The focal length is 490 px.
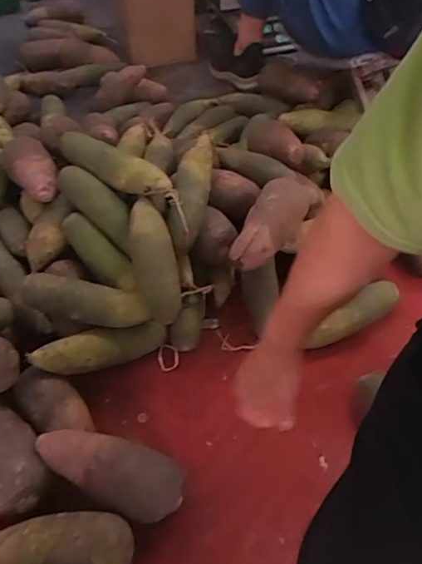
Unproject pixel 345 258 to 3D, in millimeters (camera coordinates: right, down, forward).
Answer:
(114, -20, 419)

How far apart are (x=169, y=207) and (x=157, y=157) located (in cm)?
12.3

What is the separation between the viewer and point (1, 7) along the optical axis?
169.8 centimetres

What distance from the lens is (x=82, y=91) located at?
1.309 meters

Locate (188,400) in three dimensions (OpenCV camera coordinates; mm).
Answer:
(-32, 171, 714)

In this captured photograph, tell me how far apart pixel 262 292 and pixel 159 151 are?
0.291 m

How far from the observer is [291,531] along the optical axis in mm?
590

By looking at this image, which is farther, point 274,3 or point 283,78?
point 274,3

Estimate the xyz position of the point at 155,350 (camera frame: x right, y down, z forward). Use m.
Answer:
(-0.085, 0.105, 0.754)

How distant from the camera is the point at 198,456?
0.658 m

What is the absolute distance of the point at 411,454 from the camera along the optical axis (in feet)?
1.128

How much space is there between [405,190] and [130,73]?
1.040m

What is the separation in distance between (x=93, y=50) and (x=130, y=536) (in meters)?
1.287

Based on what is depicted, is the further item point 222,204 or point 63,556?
point 222,204

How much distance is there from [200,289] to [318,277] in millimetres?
347

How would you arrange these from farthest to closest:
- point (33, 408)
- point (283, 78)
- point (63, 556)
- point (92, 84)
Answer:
point (92, 84), point (283, 78), point (33, 408), point (63, 556)

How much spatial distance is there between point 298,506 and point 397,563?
12.47 inches

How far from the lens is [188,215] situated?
28.70 inches

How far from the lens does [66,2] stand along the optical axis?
1537mm

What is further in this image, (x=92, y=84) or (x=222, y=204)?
(x=92, y=84)

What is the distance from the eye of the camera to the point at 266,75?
1.189m

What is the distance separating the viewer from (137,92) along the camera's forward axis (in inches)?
47.16

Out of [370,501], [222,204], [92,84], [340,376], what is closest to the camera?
[370,501]
